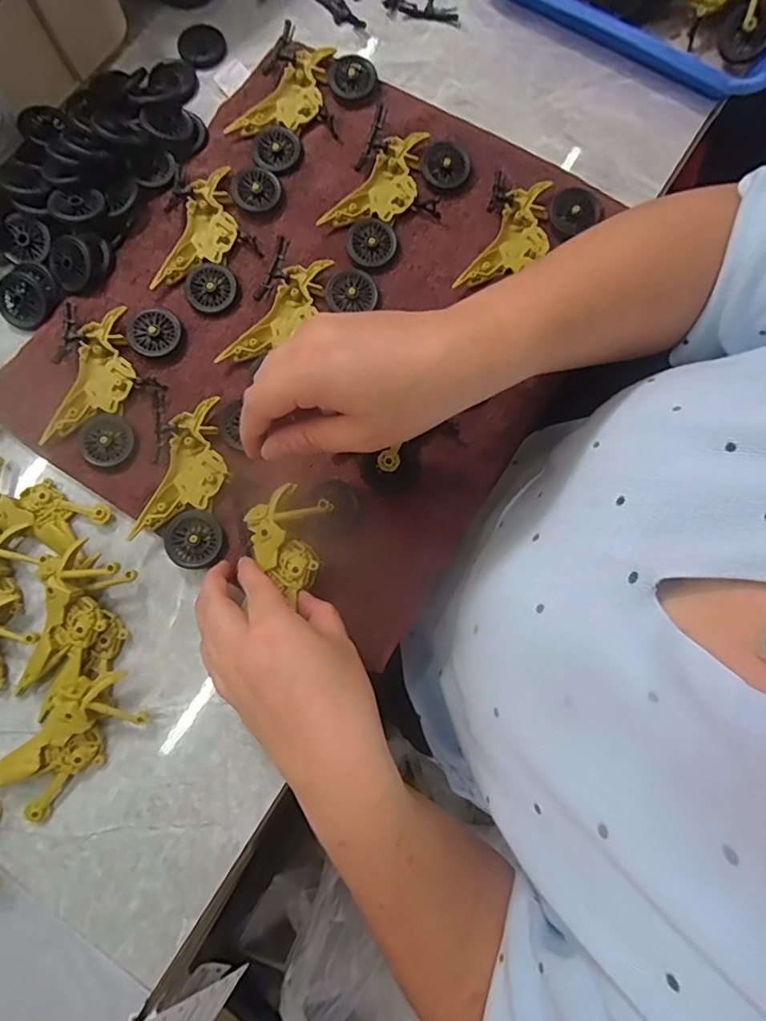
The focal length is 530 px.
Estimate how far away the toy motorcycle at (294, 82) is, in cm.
40.9
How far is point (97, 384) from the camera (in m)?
0.357
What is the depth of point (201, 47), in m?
0.427
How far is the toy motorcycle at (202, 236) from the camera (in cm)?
38.8
